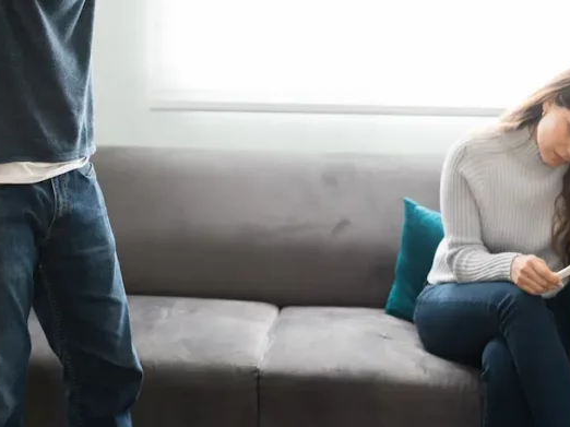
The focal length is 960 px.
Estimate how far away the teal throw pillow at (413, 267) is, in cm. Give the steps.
Opposite edges: (425, 207), (405, 320)
Real size ~ 29.7 cm
Size in pixels = sqrt((425 - 405)**2 + (320 - 207)**2) = 115 px
Depth = focal length * real size / size in pixels = 960 * 29.7 / 115 = 247.9 cm
